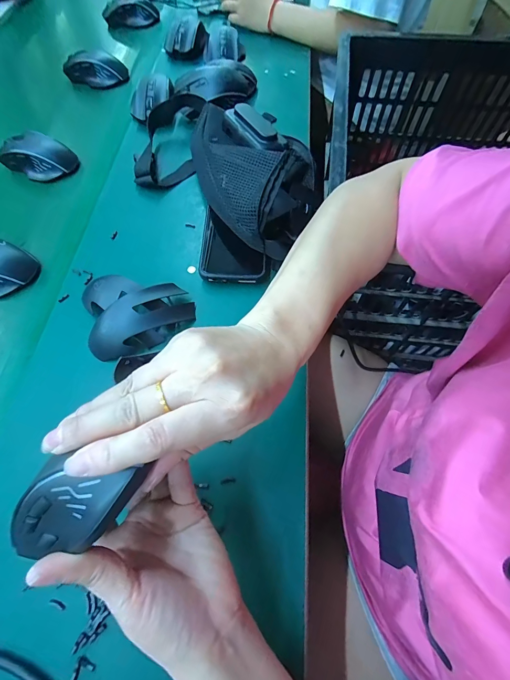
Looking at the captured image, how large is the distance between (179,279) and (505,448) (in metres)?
0.35

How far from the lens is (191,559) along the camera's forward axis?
7.71 inches

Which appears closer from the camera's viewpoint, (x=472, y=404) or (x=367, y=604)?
(x=472, y=404)

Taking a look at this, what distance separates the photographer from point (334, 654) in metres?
0.37

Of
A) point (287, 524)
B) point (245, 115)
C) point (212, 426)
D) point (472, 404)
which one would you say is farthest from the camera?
point (245, 115)

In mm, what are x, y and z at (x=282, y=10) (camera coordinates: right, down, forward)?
(53, -636, 601)

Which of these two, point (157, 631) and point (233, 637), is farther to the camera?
point (233, 637)

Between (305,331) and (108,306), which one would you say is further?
(108,306)

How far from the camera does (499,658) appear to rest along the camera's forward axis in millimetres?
158

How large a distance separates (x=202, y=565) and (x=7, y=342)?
335mm

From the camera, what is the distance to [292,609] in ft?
0.79

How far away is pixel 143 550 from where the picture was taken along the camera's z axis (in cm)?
19.8

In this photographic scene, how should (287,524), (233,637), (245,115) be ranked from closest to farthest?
(233,637) → (287,524) → (245,115)

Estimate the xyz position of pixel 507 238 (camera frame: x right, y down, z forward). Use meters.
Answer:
(0.147, -0.059, 0.181)

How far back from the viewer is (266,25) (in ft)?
2.12

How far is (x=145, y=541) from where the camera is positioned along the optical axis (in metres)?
0.20

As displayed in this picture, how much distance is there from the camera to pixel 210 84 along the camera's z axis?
482mm

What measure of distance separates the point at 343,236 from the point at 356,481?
0.954ft

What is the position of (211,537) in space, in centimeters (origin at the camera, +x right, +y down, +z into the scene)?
(-2.9, 13.2, 20.8)

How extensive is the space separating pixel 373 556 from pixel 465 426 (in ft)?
0.67

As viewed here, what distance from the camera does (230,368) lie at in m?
0.16

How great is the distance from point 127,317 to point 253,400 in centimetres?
22.3

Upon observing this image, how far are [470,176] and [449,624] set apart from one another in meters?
0.28
